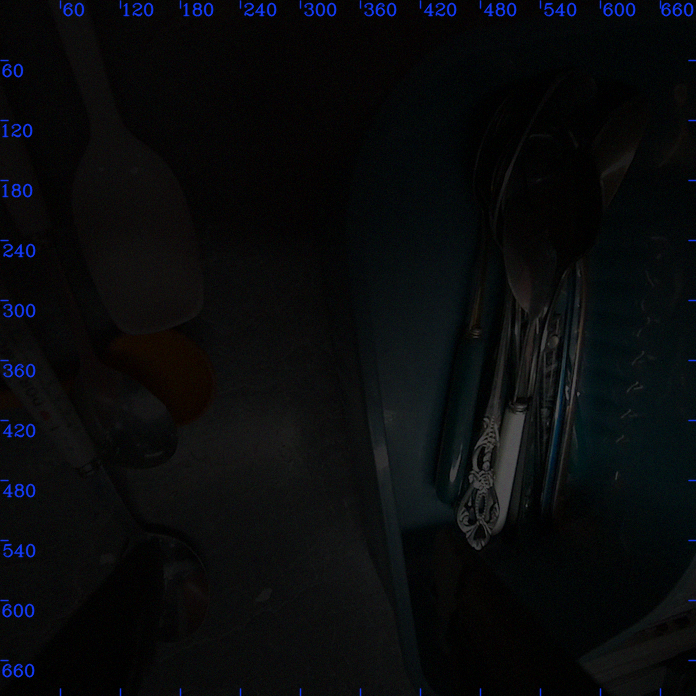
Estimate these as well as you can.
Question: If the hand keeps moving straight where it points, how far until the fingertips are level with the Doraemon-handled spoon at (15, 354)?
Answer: 53 millimeters.

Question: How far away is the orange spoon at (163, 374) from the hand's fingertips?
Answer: 90 millimeters.

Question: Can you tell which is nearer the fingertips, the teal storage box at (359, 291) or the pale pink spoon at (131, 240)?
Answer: The teal storage box.

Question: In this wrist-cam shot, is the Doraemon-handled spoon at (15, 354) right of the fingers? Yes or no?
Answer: No.

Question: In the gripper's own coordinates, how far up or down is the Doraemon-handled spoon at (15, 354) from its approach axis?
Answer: 20 millimeters up.

